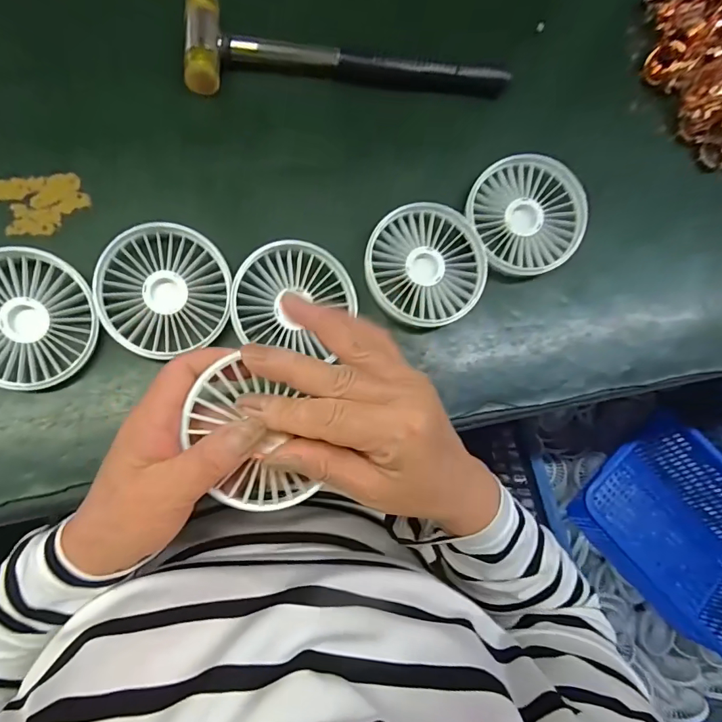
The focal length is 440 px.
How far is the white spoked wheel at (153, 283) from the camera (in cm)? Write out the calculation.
Edges: (92, 291), (230, 291)
Physical span ≈ 9.4 cm
Apparent span = 230 - 92 = 138 px
Distance = focal length * physical span / apparent span = 440 * 9.4 / 138 = 30.0 cm
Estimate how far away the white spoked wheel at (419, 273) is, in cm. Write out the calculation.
Edges: (426, 202), (426, 329)
Physical span ≈ 9.3 cm
Apparent span = 329 - 202 = 127 px
Distance = focal length * physical span / apparent span = 440 * 9.3 / 127 = 32.2 cm
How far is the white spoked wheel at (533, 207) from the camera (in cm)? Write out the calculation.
Edges: (464, 215), (588, 215)
Physical span ≈ 9.4 cm
Apparent span = 588 - 464 = 124 px
Distance = focal length * physical span / apparent span = 440 * 9.4 / 124 = 33.4 cm
